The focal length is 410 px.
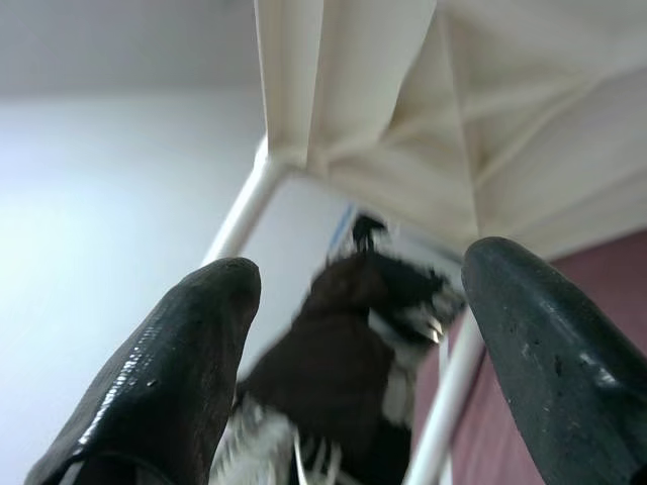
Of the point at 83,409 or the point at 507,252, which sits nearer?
the point at 83,409

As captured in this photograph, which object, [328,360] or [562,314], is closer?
[562,314]

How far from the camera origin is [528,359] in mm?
73

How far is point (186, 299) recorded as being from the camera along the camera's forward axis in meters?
0.072

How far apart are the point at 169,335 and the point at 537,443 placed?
0.065 m

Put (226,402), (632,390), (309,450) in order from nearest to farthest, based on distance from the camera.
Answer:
(632,390) → (226,402) → (309,450)

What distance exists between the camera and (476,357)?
52.9cm

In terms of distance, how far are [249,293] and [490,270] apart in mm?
53

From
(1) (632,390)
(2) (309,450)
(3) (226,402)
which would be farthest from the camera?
(2) (309,450)

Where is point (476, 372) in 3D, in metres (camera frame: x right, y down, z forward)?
(0.194, 0.167, 0.528)

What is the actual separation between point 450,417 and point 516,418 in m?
0.489

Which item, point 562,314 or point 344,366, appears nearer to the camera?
point 562,314

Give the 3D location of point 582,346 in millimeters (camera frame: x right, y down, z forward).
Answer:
(38, 15, 60)

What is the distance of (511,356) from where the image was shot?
0.262 feet

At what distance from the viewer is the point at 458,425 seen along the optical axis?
0.521 m

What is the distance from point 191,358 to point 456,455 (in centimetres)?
51.9

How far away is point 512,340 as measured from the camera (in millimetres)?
79

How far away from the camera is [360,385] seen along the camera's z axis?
0.775 m

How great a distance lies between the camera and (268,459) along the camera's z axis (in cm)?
74.4

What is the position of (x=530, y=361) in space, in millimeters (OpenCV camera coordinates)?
(36, 21, 73)

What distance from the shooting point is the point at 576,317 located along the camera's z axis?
6.4 centimetres

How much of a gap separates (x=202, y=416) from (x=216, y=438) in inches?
0.40
